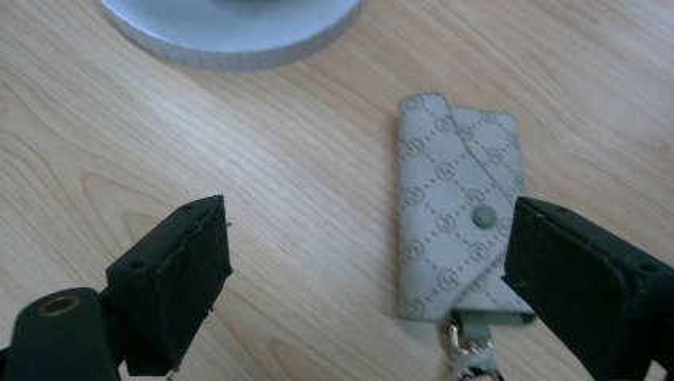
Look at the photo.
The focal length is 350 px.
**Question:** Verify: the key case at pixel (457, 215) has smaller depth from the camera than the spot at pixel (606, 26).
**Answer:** Yep

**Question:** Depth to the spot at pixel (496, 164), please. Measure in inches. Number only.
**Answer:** 6.5

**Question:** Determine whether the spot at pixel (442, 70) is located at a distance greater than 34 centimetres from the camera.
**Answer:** Nope

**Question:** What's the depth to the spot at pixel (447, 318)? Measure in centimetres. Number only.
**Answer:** 15.8

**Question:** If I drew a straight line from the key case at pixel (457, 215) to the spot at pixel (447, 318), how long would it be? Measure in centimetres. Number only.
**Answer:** 4.9

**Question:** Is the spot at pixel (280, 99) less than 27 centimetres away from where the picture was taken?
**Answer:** Yep

